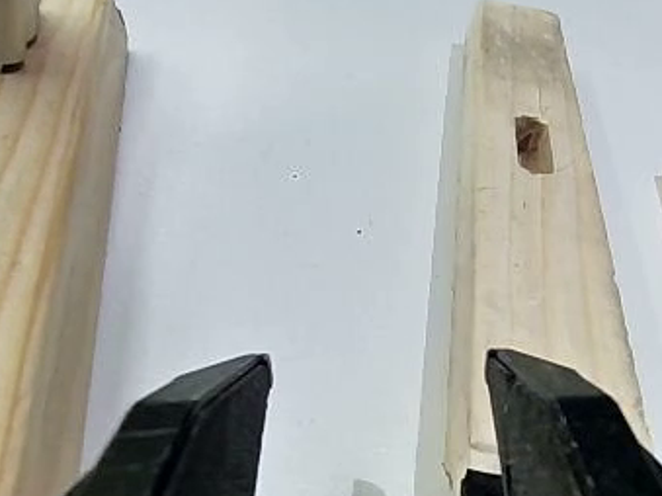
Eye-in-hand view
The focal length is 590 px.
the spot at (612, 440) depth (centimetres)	6.3
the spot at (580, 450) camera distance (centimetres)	6.2
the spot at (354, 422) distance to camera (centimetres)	12.6
